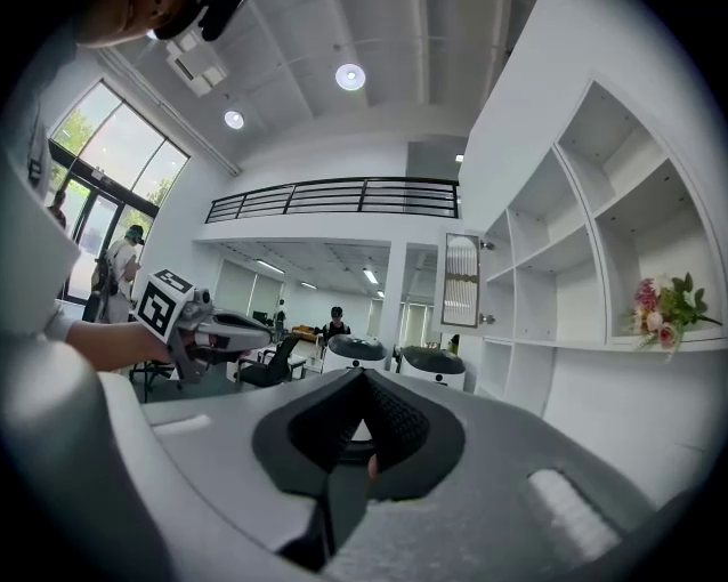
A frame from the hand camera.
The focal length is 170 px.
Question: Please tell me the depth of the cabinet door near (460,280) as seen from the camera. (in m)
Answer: 0.904

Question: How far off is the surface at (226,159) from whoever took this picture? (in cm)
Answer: 324.2

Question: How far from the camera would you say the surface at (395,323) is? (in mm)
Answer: 2011

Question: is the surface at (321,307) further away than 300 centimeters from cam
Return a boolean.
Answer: True

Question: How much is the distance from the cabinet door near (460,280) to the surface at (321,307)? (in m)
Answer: 5.815

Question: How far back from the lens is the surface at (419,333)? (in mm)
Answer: 5741

